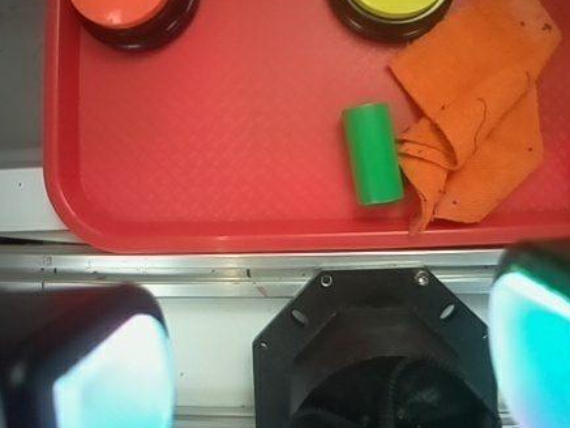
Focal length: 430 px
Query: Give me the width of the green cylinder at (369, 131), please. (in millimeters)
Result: 28
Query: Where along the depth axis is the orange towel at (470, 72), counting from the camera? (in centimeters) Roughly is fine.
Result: 26
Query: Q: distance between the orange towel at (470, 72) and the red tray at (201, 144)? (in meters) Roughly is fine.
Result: 0.18
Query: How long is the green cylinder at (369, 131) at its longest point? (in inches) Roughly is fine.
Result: 2
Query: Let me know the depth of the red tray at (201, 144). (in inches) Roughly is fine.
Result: 11
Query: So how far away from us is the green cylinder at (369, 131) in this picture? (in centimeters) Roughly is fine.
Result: 25
